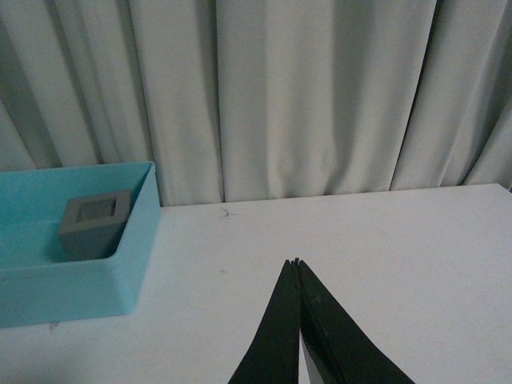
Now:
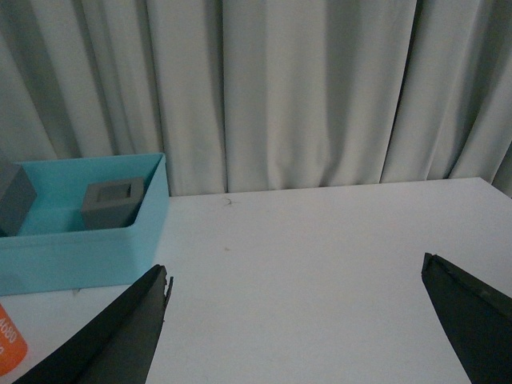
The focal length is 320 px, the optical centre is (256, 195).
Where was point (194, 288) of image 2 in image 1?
[187, 320]
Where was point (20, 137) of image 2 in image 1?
out of view
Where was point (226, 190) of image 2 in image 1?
[223, 199]
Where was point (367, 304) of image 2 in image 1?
[382, 340]
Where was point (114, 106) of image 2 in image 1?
[95, 110]
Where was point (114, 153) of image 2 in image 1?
[97, 160]
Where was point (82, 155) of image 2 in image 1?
[61, 164]
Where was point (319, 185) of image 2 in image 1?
[324, 193]
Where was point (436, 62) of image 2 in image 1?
[457, 60]
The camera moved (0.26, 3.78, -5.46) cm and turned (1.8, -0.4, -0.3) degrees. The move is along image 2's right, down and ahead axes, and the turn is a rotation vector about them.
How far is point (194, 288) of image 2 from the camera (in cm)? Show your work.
Same point in image 1: (187, 320)
Lens distortion: small
Without the rotation = (187, 320) rotated by (-1.8, 0.4, 0.3) degrees = (188, 331)
Shift in y = 331 − 288 = 43 px
Pixels from centre = 331 − 195 = 136 px
Depth = (focal length × move down − pixels from centre × move ahead) ÷ shift = (320 × 3.78 − 136 × (-5.46)) ÷ 43 = (1209.6 − (-742.56)) ÷ 43 = 1952.16 ÷ 43 = 45.4 cm
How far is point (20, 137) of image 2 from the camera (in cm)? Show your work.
Same point in image 1: out of view, so can't triangulate
Estimated depth ≈ 54.9 cm
